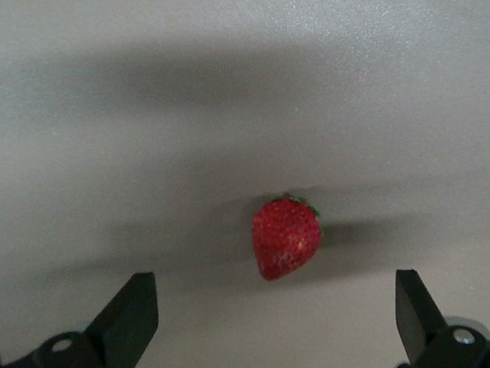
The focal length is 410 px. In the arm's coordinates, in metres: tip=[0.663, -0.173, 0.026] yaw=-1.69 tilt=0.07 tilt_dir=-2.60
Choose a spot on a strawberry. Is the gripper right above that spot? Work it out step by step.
Strawberry: pixel (285, 227)
Where the gripper would land: (276, 269)
Offset right in the picture ≈ 0.004 m
Offset up in the picture ≈ 0.017 m
Picture right, in the arm's axes = (cos(yaw), sin(yaw)) = (cos(-1.69), sin(-1.69)) = (-0.119, -0.993)
Picture up, in the arm's axes = (-sin(yaw), cos(yaw)) = (0.993, -0.119)
Move = offset right · picture right + offset up · picture up = 0.004 · (-0.119, -0.993) + 0.017 · (0.993, -0.119) = (0.016, -0.006) m
New position = tip + move = (0.663, -0.173) + (0.016, -0.006) = (0.679, -0.179) m
Distance to move = √(0.016² + (-0.006)²) = 0.017 m
Lined up (within 0.02 m)? 0.017 < 0.02, so yes
